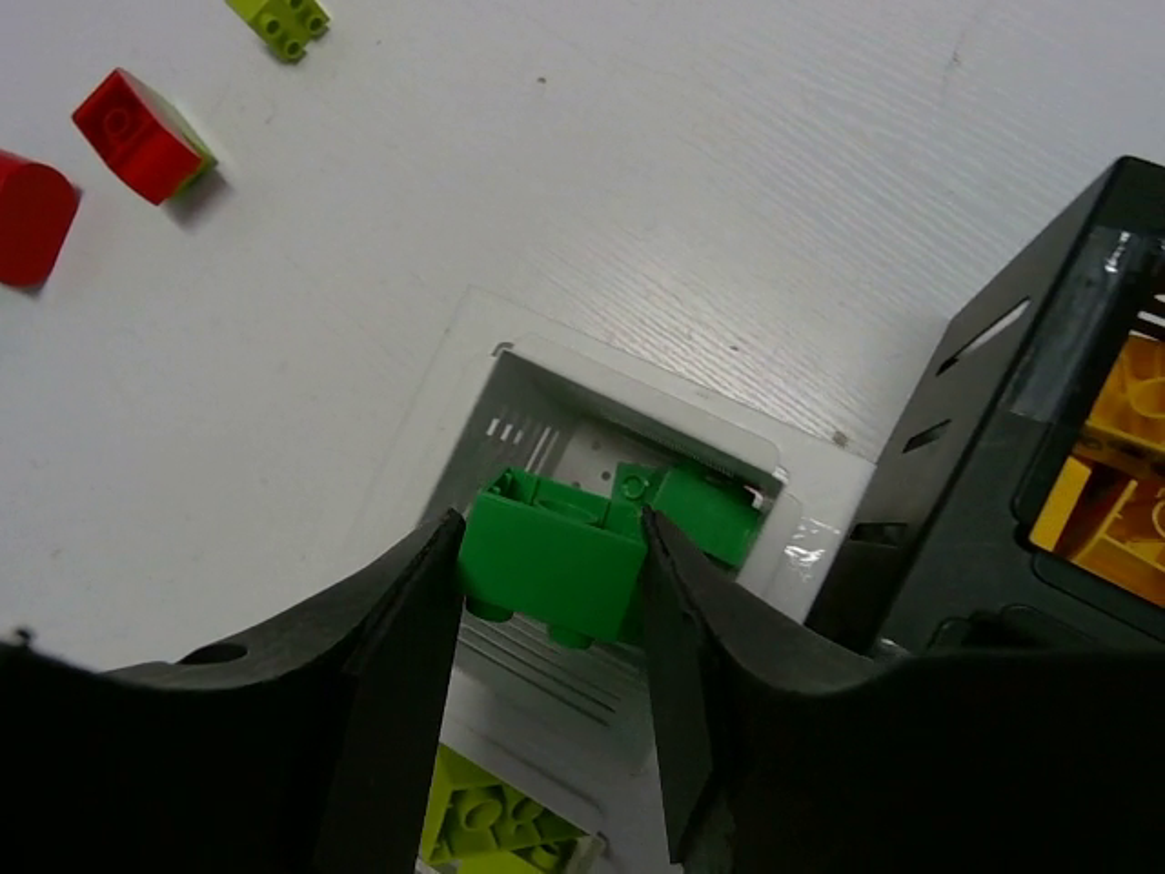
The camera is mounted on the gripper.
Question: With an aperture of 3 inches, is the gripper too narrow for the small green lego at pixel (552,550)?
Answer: no

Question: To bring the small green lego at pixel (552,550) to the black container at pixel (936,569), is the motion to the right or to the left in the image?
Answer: right

